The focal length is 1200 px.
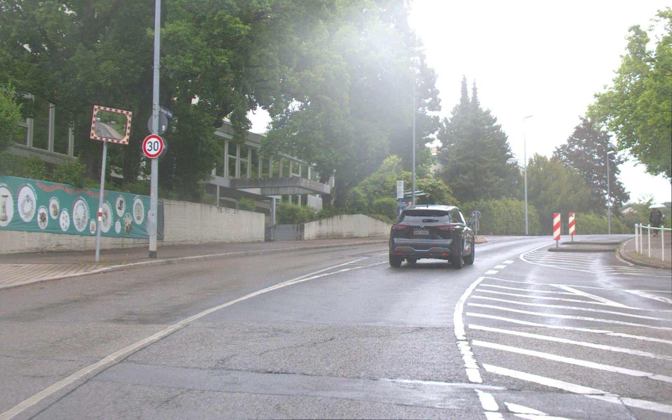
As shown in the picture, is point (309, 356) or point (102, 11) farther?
point (102, 11)

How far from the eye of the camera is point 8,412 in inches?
329

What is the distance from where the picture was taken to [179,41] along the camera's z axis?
33.5m

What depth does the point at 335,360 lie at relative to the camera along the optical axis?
11.1 meters

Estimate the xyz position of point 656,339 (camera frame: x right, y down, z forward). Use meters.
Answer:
(3.53, 1.45, 13.12)

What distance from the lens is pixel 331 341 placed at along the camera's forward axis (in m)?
12.6

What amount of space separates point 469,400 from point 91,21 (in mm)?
29179

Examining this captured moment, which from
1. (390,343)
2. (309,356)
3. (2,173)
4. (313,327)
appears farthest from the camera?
(2,173)

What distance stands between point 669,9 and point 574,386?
66950mm

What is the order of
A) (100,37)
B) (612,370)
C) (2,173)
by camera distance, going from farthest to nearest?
(100,37) → (2,173) → (612,370)

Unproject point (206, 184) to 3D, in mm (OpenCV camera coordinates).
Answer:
(-5076, -840, 47768)

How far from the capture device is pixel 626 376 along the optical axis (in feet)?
33.5

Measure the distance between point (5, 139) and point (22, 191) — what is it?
1550 mm

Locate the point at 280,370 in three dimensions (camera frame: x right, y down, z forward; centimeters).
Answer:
(-48, 147, 1072)

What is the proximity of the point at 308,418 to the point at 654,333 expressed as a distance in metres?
6.72

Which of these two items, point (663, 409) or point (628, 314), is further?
point (628, 314)

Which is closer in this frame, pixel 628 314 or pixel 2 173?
pixel 628 314

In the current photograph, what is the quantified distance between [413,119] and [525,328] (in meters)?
48.2

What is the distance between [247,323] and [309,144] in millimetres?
46530

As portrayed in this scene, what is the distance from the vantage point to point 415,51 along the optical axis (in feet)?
206

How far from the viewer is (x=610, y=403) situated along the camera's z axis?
881 centimetres

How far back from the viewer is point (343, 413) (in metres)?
8.30

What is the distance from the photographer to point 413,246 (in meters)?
29.3
